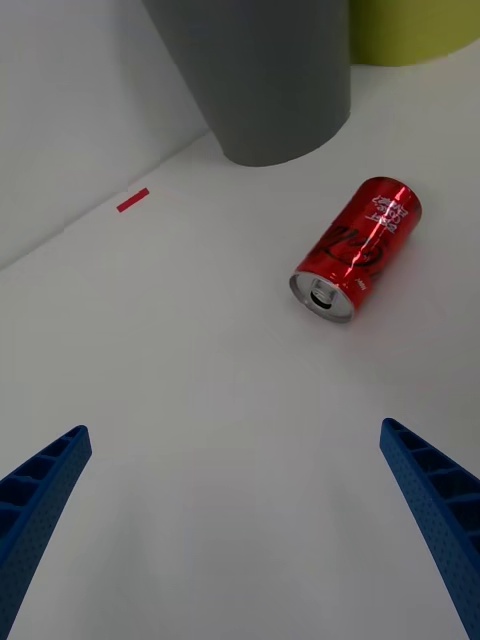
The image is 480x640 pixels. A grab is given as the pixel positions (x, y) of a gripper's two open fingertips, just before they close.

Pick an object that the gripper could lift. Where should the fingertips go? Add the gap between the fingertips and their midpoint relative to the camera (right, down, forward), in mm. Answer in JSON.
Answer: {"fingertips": [[316, 236], [424, 269]], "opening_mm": 88, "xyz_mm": [94, -52, 290]}

